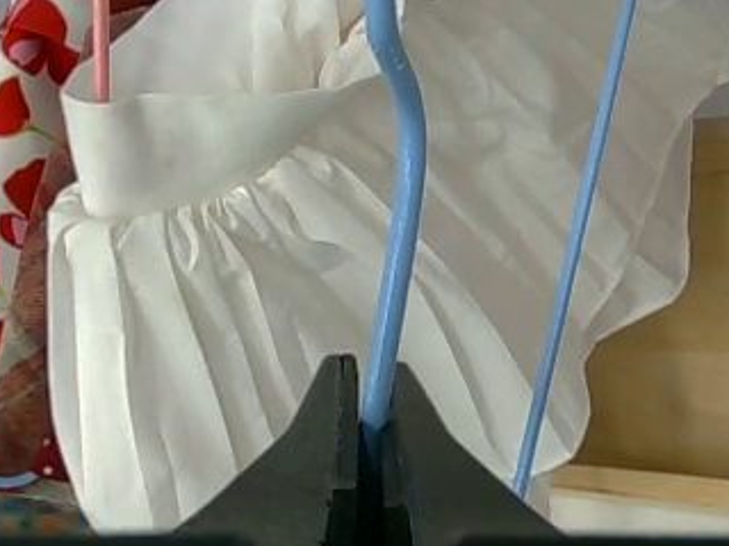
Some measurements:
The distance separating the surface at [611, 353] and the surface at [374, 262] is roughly 0.339 m.
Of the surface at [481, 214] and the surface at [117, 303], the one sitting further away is the surface at [481, 214].
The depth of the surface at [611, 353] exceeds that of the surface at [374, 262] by 0.294 m.
